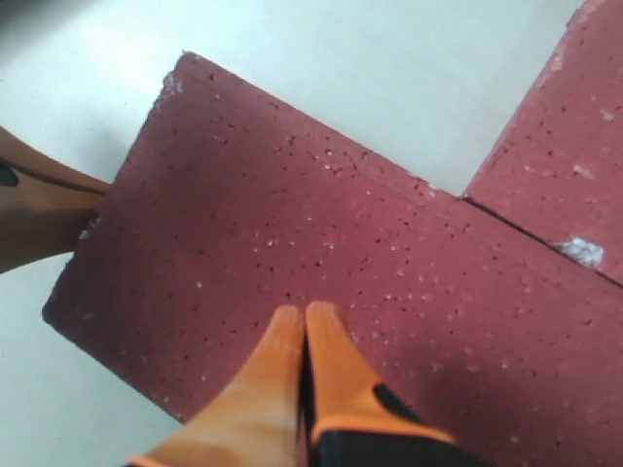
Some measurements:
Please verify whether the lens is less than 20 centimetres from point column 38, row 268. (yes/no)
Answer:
no
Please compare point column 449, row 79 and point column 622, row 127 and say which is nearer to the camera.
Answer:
point column 622, row 127
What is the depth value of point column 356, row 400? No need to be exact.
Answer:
8 centimetres
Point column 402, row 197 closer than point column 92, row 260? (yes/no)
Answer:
yes
